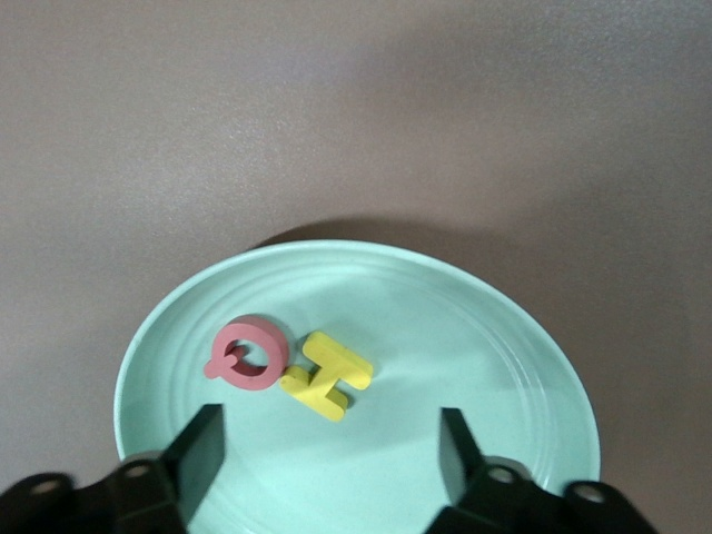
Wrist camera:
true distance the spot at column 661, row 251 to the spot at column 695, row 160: 1.3 inches
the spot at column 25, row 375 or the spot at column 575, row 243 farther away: The spot at column 25, row 375
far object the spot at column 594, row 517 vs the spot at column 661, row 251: The spot at column 661, row 251
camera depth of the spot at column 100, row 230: 7.2 inches
